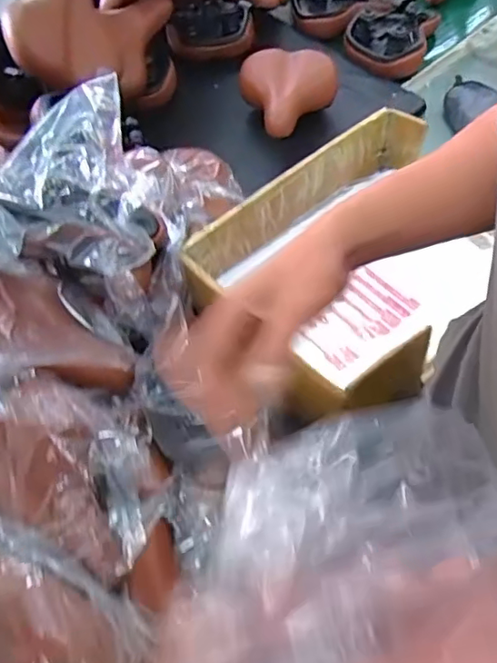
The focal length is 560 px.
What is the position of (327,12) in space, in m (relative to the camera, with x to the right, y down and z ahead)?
(0.185, -0.731, 1.240)

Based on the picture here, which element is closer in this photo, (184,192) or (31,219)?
(31,219)

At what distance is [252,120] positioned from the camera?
1.127m

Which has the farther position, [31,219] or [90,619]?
[31,219]

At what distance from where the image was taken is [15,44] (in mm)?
928

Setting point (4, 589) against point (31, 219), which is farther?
point (31, 219)

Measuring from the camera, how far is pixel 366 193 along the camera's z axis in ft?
1.383

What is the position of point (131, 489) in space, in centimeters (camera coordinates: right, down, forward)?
(-13.4, 18.5, 67.1)

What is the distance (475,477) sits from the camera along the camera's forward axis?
332 mm

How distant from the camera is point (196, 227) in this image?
854mm

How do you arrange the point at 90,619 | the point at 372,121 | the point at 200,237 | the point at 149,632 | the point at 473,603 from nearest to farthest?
the point at 473,603 < the point at 90,619 < the point at 149,632 < the point at 200,237 < the point at 372,121

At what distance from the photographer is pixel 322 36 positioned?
49.27 inches

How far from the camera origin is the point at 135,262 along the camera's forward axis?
0.676 m

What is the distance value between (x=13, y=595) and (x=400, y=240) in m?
0.484

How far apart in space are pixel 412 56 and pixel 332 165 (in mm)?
522

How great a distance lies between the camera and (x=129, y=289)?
711 millimetres

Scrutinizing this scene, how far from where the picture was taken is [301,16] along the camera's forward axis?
1.251 m

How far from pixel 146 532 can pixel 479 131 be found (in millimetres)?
540

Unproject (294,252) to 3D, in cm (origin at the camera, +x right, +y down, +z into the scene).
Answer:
(3.7, -6.2, 42.5)

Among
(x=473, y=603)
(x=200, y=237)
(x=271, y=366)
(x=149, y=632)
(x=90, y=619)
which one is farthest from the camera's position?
(x=200, y=237)

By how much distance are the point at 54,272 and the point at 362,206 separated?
0.476 m

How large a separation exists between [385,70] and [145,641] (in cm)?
111.7

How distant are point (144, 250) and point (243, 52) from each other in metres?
0.791
